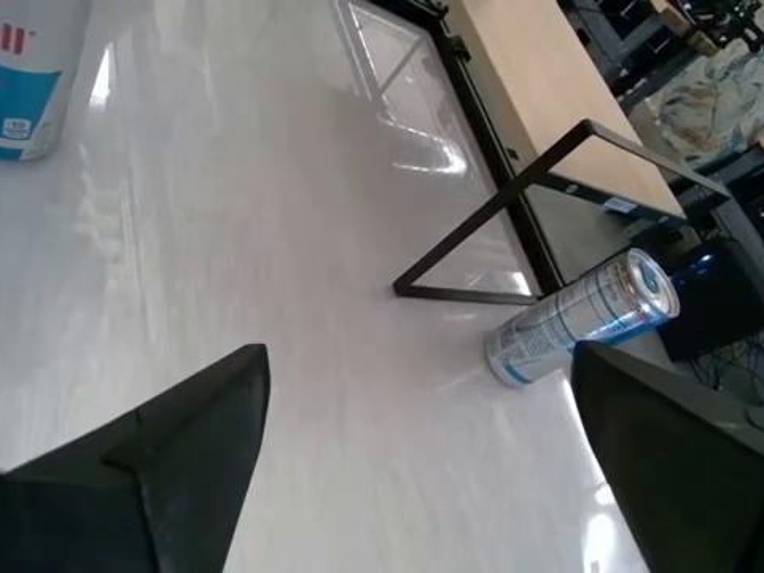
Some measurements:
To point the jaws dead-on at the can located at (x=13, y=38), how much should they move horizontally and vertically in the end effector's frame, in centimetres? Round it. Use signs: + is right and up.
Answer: [-16, 8]
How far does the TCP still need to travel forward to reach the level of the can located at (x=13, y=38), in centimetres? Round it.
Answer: 14
